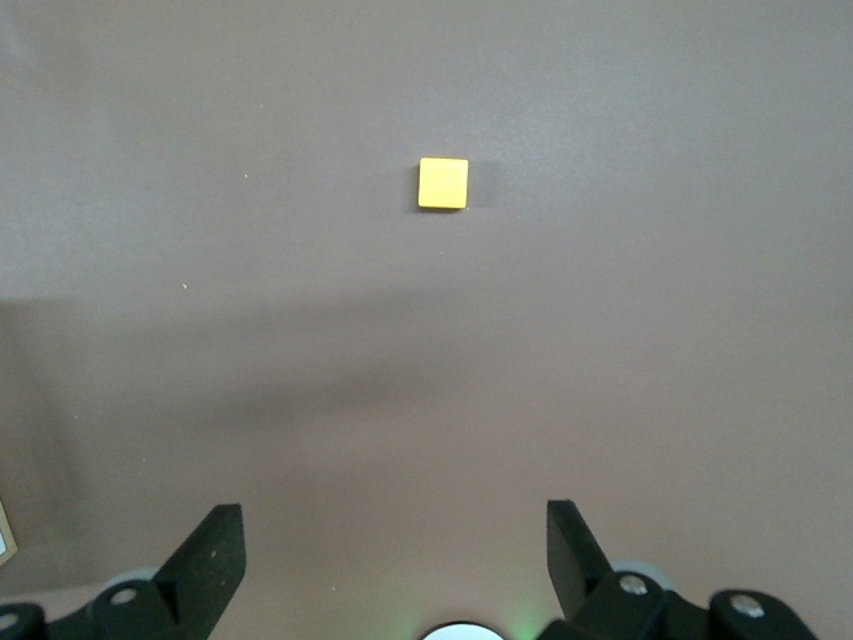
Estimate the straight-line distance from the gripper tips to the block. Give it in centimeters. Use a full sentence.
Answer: From the end effector fingertips to the block it is 43.2 cm.
